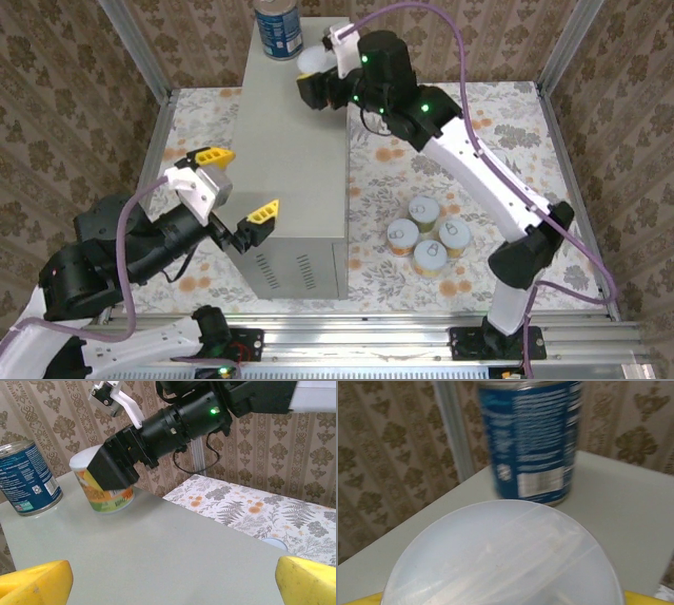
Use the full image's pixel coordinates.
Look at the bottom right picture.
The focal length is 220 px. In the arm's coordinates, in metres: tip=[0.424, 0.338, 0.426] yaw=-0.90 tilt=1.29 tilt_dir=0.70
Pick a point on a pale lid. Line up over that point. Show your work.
Pale lid: at (502, 575)
Where the gripper would land: (500, 596)
Offset right in the image ≈ 0.004 m
Offset up in the image ≈ -0.008 m, after correcting for the viewing angle (in raw pixels, the point is above the landing spot)
Image right, in the arm's axes = (cos(yaw), sin(yaw)) = (cos(-0.90), sin(-0.90)) = (0.622, -0.783)
Image up, in the arm's axes = (-sin(yaw), cos(yaw)) = (0.783, 0.622)
Move = offset right * image right + offset up * image up = 0.004 * (0.622, -0.783) + (-0.008) * (0.783, 0.622) = (-0.004, -0.008) m
Target = tip + move = (0.424, 0.338) + (-0.004, -0.008) = (0.420, 0.330) m
Length of the move = sqrt((-0.004)^2 + (-0.008)^2) = 0.009 m
Already lined up (within 0.02 m)? 0.009 < 0.02, so yes
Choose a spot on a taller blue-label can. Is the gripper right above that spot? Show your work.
Taller blue-label can: at (533, 442)
Where the gripper would land: (500, 596)
Offset right in the image ≈ 0.029 m
Offset up in the image ≈ 0.107 m
Image right, in the arm's axes = (cos(yaw), sin(yaw)) = (cos(-0.90), sin(-0.90)) = (0.622, -0.783)
Image up, in the arm's axes = (-sin(yaw), cos(yaw)) = (0.783, 0.622)
Move = offset right * image right + offset up * image up = 0.029 * (0.622, -0.783) + 0.107 * (0.783, 0.622) = (0.102, 0.044) m
Target = tip + move = (0.424, 0.338) + (0.102, 0.044) = (0.526, 0.382) m
Length of the move = sqrt(0.102^2 + 0.044^2) = 0.111 m
Lined up (within 0.02 m)? 0.111 >= 0.02, so no
